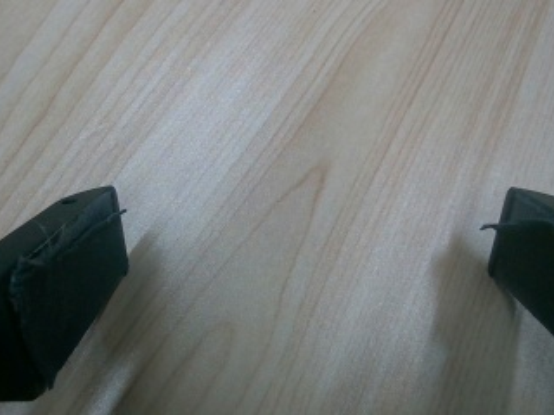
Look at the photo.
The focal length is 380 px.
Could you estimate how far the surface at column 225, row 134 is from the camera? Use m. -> About 0.112 meters
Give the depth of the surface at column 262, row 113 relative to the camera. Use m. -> About 0.115 meters
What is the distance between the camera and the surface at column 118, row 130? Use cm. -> About 11.2 centimeters
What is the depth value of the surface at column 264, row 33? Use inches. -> About 5.0 inches
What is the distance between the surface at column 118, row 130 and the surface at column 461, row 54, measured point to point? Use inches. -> About 4.5 inches
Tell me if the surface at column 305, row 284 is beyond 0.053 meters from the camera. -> Yep
